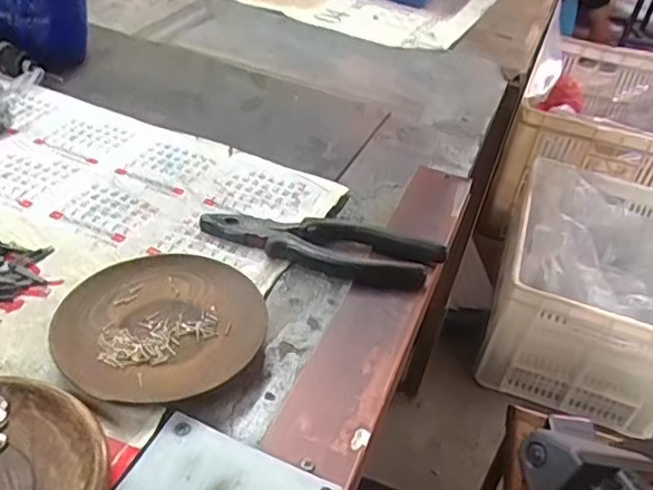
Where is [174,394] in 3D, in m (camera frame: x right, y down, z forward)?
(-0.078, 0.077, 0.326)

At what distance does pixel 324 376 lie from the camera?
36.3 cm

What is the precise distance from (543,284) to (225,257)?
827mm

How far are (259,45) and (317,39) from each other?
0.087 meters

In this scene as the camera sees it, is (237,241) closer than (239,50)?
Yes

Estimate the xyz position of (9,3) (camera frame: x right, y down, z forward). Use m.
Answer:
(-0.296, -0.225, 0.591)

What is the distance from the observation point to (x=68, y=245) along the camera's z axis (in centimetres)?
42.7

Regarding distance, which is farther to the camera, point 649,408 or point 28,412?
point 649,408

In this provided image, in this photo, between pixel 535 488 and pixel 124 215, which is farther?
pixel 124 215

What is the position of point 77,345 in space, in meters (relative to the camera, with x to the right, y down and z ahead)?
(-0.135, 0.055, 0.345)

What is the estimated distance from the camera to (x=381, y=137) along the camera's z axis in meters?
0.609

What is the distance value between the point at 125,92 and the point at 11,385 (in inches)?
13.97

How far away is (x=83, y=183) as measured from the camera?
486 mm

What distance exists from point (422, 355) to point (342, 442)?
0.906 meters

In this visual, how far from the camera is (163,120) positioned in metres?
0.578

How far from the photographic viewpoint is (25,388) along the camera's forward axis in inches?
12.49

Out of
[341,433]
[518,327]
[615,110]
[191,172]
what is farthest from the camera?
[615,110]

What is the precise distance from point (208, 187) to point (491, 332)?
0.779 metres

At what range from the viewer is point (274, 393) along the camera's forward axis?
351mm

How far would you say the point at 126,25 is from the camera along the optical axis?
2.597 ft

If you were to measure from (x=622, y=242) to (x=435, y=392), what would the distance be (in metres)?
0.526

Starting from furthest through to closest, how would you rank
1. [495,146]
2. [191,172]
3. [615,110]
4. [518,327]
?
[615,110] → [518,327] → [495,146] → [191,172]

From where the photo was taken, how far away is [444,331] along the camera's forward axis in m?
1.212
